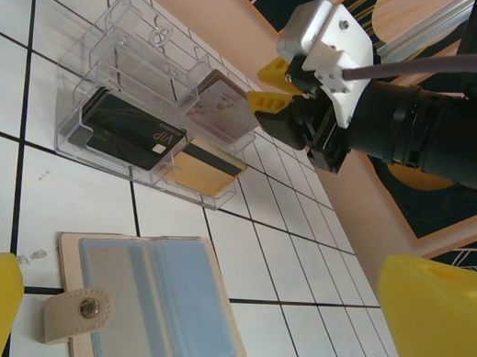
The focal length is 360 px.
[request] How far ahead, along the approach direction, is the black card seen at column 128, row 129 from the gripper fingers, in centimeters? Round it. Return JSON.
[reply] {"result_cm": 19}
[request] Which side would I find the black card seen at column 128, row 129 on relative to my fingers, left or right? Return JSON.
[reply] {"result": "left"}
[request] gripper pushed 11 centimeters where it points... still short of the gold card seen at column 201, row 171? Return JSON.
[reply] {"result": true}
